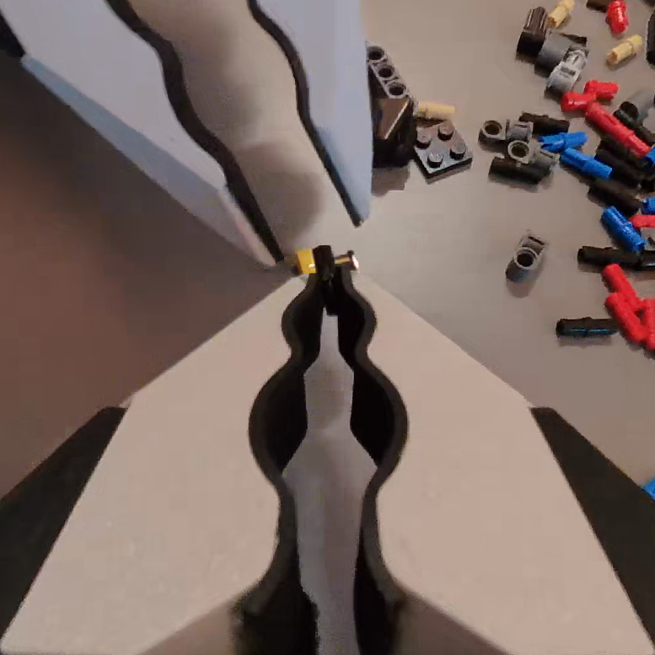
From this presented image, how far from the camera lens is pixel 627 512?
0.08 meters

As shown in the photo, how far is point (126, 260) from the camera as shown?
20.2cm

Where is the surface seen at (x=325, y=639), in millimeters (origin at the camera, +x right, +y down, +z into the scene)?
(0, 76, 162)

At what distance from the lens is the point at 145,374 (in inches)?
7.38

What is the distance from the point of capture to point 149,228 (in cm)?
20.6

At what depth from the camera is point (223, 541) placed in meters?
0.07

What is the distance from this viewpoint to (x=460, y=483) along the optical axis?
82 mm

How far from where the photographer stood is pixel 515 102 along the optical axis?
0.23 meters

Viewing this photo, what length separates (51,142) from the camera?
8.58 inches

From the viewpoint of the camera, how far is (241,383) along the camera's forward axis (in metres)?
0.10
